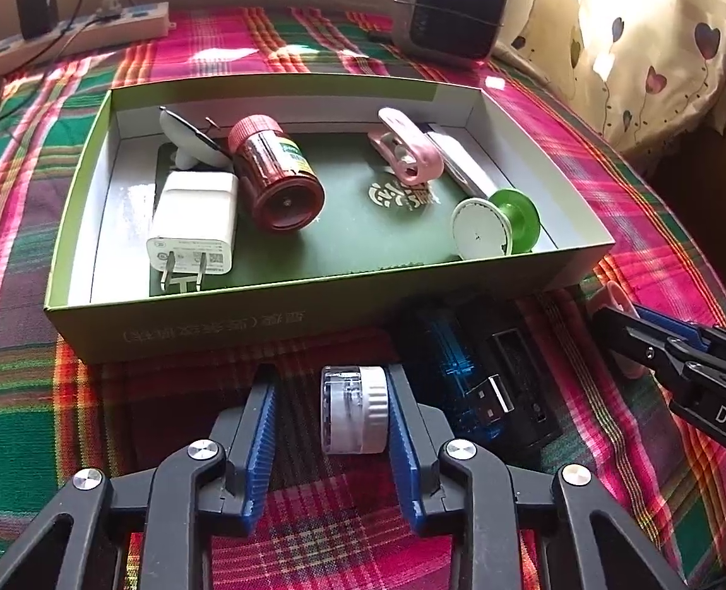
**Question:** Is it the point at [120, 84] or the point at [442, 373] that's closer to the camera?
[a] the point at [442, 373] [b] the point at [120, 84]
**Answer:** [a]

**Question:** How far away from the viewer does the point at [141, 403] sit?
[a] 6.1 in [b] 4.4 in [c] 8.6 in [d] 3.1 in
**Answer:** [b]

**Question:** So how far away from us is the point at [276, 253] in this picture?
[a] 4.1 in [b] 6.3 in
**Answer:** [b]

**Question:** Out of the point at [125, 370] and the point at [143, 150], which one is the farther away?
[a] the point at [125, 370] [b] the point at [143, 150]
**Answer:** [b]

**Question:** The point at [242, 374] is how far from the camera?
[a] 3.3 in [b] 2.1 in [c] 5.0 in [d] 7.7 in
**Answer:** [c]

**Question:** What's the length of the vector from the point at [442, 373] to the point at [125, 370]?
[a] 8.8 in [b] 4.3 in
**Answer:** [b]

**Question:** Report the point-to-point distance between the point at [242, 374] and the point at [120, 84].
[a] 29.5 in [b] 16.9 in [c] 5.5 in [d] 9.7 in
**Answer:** [d]

